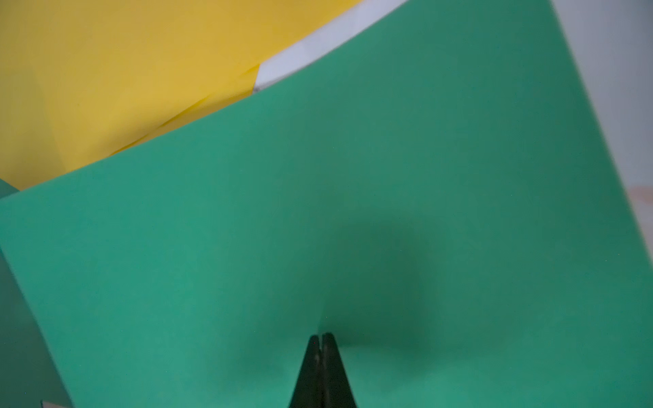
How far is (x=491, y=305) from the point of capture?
0.293 feet

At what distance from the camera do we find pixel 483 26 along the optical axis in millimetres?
82

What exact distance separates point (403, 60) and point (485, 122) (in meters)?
0.038

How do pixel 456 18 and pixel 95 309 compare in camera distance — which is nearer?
pixel 456 18

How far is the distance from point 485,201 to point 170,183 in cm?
14.0

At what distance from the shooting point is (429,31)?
0.285ft

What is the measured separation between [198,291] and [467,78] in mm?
144

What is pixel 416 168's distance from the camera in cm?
9.2

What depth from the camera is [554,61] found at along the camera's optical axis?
0.254 ft

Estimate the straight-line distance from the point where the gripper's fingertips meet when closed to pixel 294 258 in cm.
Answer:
3.5

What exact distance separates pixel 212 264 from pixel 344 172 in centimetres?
7.5

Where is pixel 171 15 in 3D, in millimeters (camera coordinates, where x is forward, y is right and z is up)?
(111, -72, 89)

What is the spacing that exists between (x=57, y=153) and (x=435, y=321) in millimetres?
221

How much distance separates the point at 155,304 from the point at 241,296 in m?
0.048

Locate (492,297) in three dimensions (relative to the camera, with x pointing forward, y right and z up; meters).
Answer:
(0.089, 0.067, -0.031)

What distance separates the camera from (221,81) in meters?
0.107

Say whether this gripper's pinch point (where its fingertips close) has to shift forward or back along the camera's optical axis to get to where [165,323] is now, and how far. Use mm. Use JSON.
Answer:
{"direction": "forward", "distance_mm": 21}

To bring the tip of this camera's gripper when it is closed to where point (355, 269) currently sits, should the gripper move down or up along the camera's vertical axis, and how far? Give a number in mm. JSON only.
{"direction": "up", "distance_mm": 28}

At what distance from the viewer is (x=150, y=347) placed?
119mm

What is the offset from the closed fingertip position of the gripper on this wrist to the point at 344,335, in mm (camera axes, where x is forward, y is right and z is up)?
(8, 10, -1)

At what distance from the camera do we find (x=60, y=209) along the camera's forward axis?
12.1cm

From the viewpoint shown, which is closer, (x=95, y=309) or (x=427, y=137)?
(x=427, y=137)

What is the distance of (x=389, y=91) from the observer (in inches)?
3.63

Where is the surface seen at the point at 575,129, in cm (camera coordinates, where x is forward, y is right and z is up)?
(7.8, 8.7, 2.7)

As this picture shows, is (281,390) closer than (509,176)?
No
